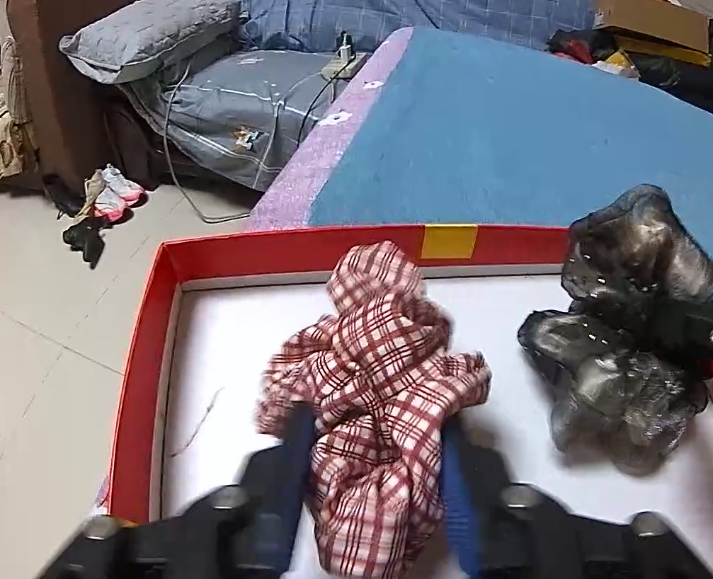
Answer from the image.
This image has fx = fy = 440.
Which is farther from the spot the photo was taken from, the spot at column 599, row 138 or the spot at column 217, row 454?
Answer:
The spot at column 599, row 138 lies farther out.
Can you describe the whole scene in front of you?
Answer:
My gripper is over a shallow white box with a red rim, with a crumpled red and white plaid fabric item between its fingers and a sheer black one to the right. The box rests near a blue surface with a pinkish-purple border. Behind it are a seat or bed with grey covers and a pillow, some shoes on the tiled floor, and a cardboard box in the upper right.
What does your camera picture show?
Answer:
It shows my gripper at a red plaid fabric item in a red-rimmed white box, with a sheer black item beside it and a lived-in room behind.
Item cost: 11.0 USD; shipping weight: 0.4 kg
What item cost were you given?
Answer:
11.0 USD
distance from camera to the red-rimmed box located at column 146, row 324? Give it in metres.
Answer:
Around 0.144 m.
